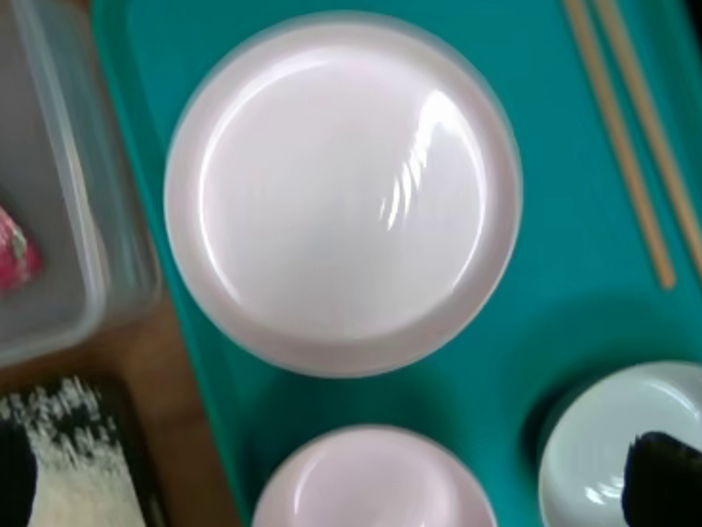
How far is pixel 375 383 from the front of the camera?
13.68 inches

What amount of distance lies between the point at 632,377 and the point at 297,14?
0.883 feet

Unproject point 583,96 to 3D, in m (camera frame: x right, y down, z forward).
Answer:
(0.127, -0.092, 0.338)

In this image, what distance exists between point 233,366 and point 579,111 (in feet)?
0.781

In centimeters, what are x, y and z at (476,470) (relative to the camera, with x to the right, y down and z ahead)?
(6.9, 11.4, 34.7)

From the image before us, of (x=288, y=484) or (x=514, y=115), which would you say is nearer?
(x=288, y=484)

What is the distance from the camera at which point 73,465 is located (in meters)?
0.351

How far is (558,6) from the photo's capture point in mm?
336

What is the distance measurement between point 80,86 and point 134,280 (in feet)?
0.348

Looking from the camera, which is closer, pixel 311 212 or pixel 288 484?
pixel 288 484

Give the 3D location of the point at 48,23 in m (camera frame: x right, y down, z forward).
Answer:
(-0.136, -0.108, 0.268)

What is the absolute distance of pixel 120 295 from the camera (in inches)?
12.39

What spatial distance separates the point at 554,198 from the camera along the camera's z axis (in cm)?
34.1

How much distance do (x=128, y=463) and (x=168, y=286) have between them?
0.331ft

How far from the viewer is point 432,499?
13.20 inches

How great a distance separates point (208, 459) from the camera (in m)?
0.353

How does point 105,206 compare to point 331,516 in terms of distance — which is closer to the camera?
point 105,206

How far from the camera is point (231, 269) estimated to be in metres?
0.338

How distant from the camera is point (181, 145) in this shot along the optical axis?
32.2 centimetres

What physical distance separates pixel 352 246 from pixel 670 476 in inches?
10.23

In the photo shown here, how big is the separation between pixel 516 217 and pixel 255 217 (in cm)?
13.9
